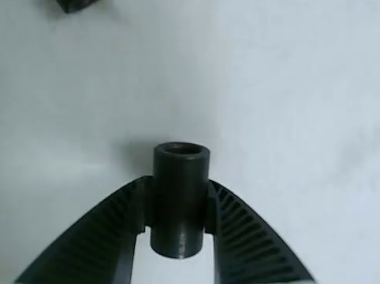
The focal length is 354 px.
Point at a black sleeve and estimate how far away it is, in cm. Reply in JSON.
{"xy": [183, 167], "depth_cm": 11.4}
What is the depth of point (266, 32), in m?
0.118
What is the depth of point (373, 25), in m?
0.116
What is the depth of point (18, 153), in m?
0.134
